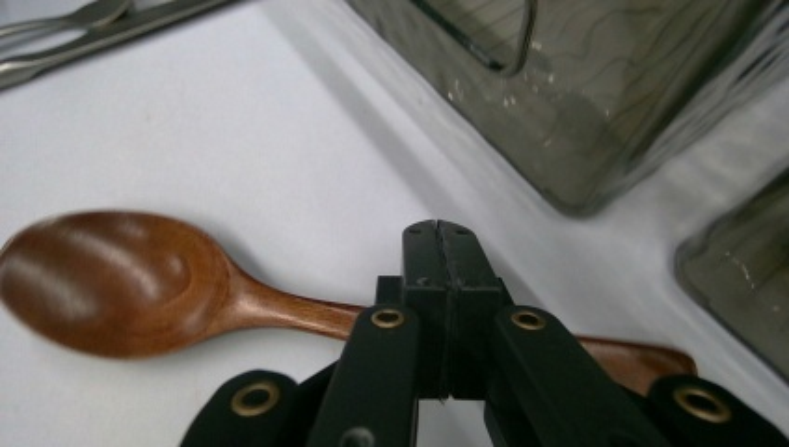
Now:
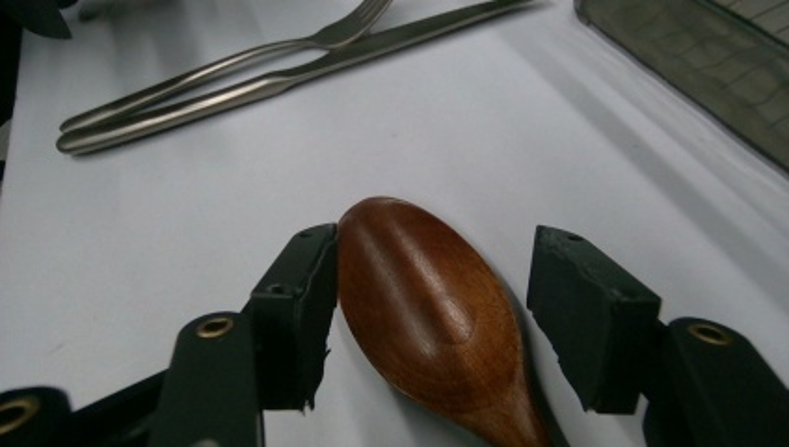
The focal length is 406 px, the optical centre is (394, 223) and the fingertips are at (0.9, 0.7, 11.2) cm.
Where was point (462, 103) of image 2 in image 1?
[218, 81]
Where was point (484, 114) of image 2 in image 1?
[237, 91]
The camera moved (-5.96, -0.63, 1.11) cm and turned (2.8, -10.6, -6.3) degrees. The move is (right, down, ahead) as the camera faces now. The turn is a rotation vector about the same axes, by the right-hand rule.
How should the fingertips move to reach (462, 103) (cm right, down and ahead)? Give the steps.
Same point in image 1: (218, 81)
Lens distortion: small
With the camera's turn undone = (218, 81) rotated by (-2.8, 10.6, 6.3) degrees = (317, 97)
Disparity in x = 317 - 462 = -145 px
Pixels from centre = 317 - 394 = -77 px
Depth = (focal length * move right - pixels from centre * move ahead) / disparity = (406 * (-5.96) - (-77) * 1.11) / (-145) = (-2419.76 - (-85.47)) / (-145) = -2334.29 / (-145) = 16.1 cm
Right of the camera = (x - centre x) * depth / focal length = (462 - 394) * 16.1 / 406 = 2.7 cm
Down from the camera = (y - centre y) * depth / focal length = (103 - 223) * 16.1 / 406 = -4.8 cm
Offset = (right, down, depth) - fingertips = (2.7, -4.8, 16.1) - (0.9, 0.7, 11.2) = (1.8, -5.5, 4.9) cm
Would the fingertips close on that exact spot? no
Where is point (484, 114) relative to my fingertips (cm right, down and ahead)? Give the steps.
Same point in image 1: (237, 91)
Lens distortion: small
With the camera's turn undone = (237, 91) rotated by (-2.8, 10.6, 6.3) degrees = (333, 107)
Disparity in x = 333 - 484 = -151 px
Pixels from centre = 333 - 394 = -61 px
Depth = (focal length * move right - pixels from centre * move ahead) / disparity = (406 * (-5.96) - (-61) * 1.11) / (-151) = (-2419.76 - (-67.71)) / (-151) = -2352.05 / (-151) = 15.6 cm
Right of the camera = (x - centre x) * depth / focal length = (484 - 394) * 15.6 / 406 = 3.5 cm
Down from the camera = (y - centre y) * depth / focal length = (114 - 223) * 15.6 / 406 = -4.2 cm
Offset = (right, down, depth) - fingertips = (3.5, -4.2, 15.6) - (0.9, 0.7, 11.2) = (2.6, -4.9, 4.4) cm
Would the fingertips close on that exact spot? no
